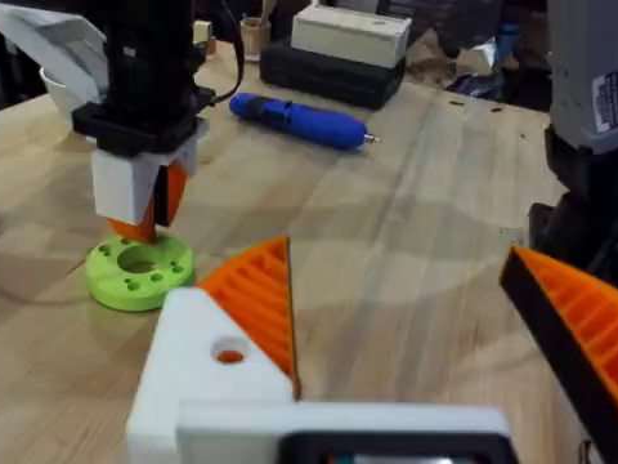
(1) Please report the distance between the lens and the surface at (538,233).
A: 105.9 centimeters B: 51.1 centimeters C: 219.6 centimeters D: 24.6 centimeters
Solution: B
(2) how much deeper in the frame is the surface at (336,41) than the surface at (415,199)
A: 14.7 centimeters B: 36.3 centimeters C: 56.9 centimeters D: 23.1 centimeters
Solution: D
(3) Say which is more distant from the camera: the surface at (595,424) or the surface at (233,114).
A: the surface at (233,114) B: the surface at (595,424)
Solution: A
